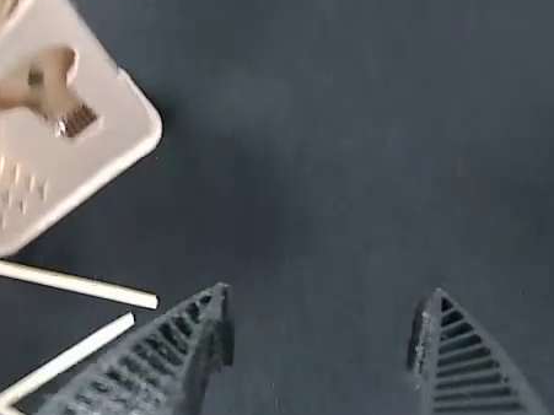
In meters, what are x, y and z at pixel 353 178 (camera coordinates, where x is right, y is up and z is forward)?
(0.045, 0.017, 0.332)

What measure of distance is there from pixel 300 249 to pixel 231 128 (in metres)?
0.088

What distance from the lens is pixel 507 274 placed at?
0.310m

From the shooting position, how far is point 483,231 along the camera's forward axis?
316 mm

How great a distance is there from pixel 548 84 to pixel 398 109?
8.5cm

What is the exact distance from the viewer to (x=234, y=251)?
334 mm

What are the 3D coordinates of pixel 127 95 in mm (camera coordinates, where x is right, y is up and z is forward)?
(-83, 63, 310)

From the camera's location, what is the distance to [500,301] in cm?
30.8

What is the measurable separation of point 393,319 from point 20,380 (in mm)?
228

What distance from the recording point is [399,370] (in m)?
0.309

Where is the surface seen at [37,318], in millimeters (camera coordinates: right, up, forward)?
(-149, -69, 346)

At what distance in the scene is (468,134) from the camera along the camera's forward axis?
32.8 centimetres

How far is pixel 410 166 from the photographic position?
1.078 feet

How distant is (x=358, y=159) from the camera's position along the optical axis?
33.4 centimetres

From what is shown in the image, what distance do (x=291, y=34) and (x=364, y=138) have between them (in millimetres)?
83

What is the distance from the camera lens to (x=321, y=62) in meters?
0.350

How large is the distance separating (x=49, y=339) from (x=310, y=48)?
9.56 inches

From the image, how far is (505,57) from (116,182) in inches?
9.82
